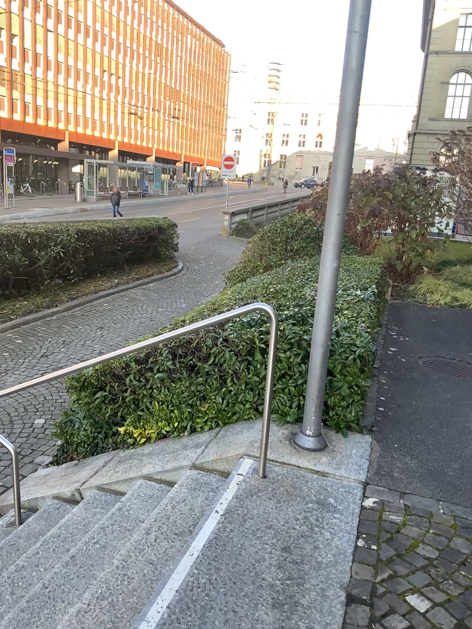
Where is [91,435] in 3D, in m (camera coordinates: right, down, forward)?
(-1.17, 1.03, 4.23)

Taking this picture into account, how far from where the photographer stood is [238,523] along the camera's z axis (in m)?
2.46

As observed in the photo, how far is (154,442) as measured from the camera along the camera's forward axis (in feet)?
12.7

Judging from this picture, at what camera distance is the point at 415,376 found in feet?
15.7

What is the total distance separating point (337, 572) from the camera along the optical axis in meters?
2.18

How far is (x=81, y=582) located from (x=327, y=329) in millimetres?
1870

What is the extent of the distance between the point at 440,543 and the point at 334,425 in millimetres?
1150

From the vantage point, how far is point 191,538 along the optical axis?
2463 millimetres

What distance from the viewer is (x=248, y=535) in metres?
2.38

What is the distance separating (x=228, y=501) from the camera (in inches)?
103

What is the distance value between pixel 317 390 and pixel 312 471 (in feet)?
1.60

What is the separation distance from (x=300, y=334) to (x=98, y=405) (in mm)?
1727

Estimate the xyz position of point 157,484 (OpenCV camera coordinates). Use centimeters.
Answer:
(-47, 108, 318)

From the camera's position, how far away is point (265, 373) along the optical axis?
267cm

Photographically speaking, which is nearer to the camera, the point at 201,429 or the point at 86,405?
the point at 201,429

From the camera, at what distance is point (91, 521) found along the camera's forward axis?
3.01m

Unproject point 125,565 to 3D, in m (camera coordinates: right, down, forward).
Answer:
(-0.50, 1.16, 2.36)

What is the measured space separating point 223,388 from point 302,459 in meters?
0.92

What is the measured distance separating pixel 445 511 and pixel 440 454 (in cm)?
66
